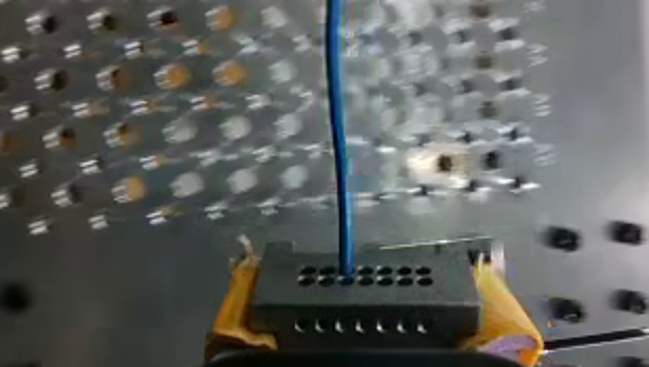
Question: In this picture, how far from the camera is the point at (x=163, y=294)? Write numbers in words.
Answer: twenty-four centimetres

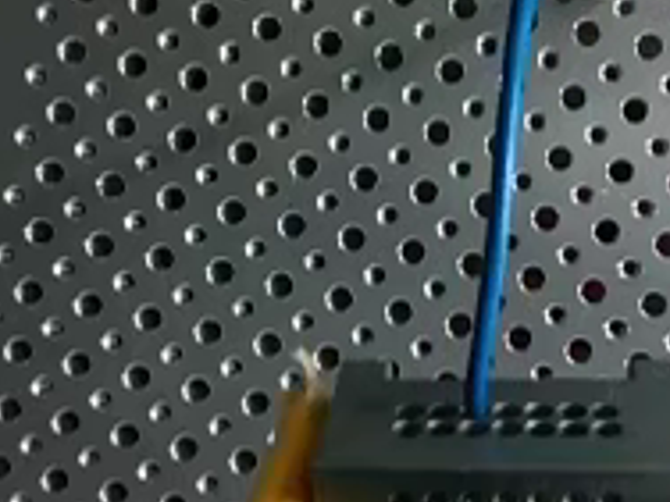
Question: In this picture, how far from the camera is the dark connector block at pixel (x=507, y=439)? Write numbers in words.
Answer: eleven centimetres

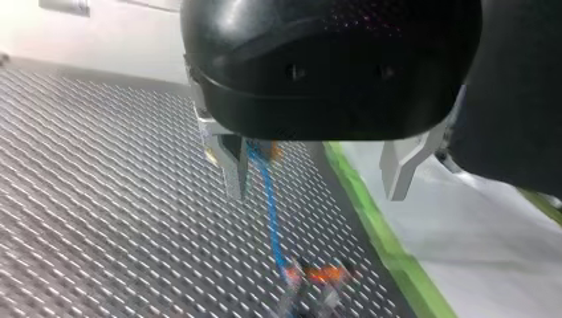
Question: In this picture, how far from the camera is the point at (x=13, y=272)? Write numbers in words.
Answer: thirty-four centimetres

